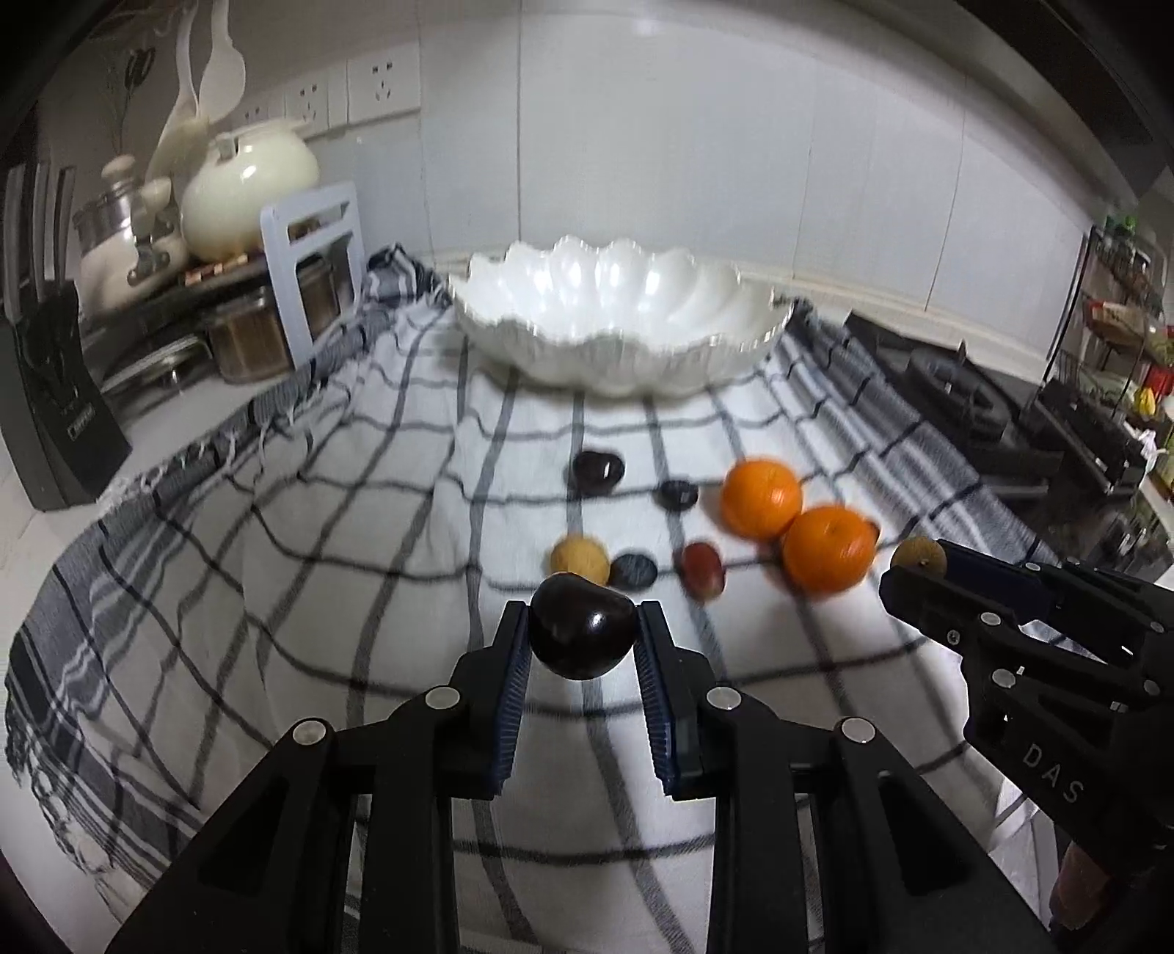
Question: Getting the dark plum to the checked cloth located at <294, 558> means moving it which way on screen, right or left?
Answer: Left.

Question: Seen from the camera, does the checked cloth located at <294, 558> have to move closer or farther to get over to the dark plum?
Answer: Closer.

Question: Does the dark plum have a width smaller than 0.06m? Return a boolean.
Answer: True

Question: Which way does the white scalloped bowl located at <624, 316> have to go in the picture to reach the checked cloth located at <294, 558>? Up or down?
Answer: Down.

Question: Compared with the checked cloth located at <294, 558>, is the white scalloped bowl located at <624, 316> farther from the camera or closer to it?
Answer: Farther.

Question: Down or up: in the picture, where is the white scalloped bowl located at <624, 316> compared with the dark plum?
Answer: Up.

